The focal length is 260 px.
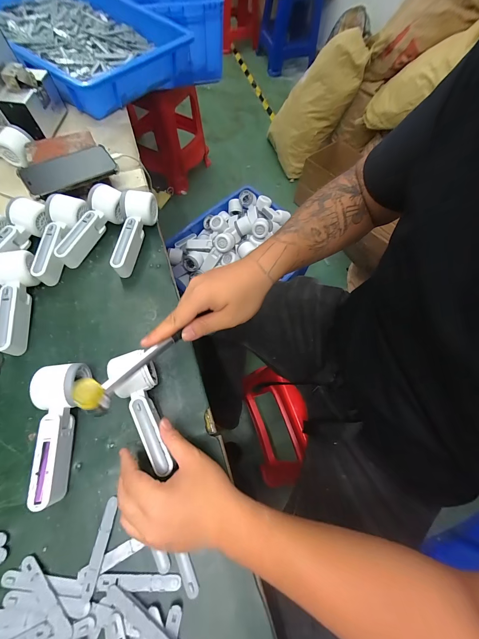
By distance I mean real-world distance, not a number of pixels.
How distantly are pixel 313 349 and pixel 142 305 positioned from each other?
0.323 meters

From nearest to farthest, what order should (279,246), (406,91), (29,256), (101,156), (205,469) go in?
1. (205,469)
2. (279,246)
3. (29,256)
4. (101,156)
5. (406,91)

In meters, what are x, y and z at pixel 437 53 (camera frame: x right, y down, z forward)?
(0.849, -1.139, 1.103)

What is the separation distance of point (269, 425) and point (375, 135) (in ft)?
5.762

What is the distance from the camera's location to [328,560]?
0.237 metres

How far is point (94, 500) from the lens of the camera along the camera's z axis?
331 mm

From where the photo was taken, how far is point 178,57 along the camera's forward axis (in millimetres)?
717

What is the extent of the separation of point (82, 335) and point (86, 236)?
18.0 centimetres

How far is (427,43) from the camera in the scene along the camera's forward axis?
118.2cm

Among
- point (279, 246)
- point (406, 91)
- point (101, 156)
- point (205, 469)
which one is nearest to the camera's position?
point (205, 469)

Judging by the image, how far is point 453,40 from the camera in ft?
3.484

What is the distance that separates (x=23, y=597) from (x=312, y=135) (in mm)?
1961

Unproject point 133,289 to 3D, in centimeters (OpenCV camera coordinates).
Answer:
(-18.7, -5.3, 45.4)

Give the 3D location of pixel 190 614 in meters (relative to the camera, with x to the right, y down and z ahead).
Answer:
(-0.055, 0.334, 0.291)

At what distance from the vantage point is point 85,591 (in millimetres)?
292

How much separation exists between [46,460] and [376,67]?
6.403 ft

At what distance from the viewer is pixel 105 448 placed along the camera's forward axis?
0.354m

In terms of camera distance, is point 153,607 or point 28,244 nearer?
point 153,607

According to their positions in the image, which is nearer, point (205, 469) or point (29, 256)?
point (205, 469)

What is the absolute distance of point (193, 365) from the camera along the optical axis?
41.0 cm

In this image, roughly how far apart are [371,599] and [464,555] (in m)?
0.527

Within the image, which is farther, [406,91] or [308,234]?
[406,91]

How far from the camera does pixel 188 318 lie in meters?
0.302
